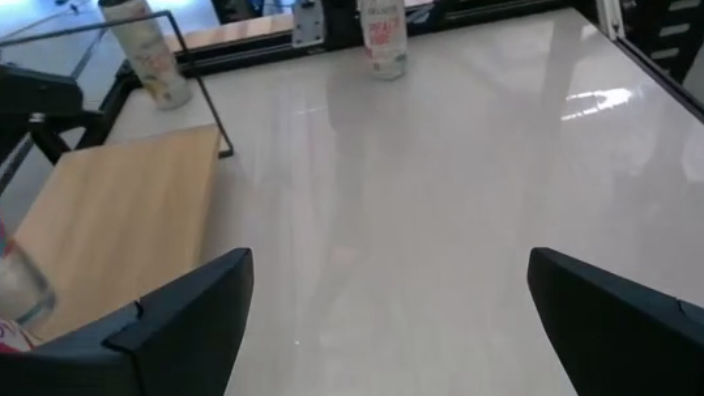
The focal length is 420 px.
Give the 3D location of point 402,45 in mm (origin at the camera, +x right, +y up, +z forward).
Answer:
(69, 208, 572)

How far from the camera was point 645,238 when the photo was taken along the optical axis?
365 millimetres

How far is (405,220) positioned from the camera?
0.424m

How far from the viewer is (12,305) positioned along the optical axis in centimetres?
31.4

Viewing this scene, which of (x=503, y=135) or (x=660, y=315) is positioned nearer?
(x=660, y=315)

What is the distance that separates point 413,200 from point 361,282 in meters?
0.109

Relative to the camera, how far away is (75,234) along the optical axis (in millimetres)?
408

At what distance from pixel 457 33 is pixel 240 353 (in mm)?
573

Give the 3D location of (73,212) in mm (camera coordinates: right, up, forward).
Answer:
(-286, -15, 432)

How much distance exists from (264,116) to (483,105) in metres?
0.296

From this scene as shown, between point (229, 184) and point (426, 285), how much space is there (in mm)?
265

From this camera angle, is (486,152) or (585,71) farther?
(585,71)

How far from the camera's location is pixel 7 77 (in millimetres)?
235

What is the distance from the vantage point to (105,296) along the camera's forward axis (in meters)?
0.351

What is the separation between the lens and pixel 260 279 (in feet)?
1.320

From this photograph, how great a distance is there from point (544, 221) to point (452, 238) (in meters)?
0.087

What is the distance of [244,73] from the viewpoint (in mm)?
693

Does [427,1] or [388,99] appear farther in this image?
[427,1]

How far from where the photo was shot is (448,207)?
0.427 m

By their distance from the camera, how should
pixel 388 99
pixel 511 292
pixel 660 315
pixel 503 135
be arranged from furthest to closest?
1. pixel 388 99
2. pixel 503 135
3. pixel 511 292
4. pixel 660 315

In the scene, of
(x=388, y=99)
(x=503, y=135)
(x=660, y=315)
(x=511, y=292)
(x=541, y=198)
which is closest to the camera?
(x=660, y=315)

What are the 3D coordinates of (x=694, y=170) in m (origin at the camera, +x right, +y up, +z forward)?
(0.332, 0.027, 0.405)

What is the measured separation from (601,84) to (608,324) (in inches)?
21.28
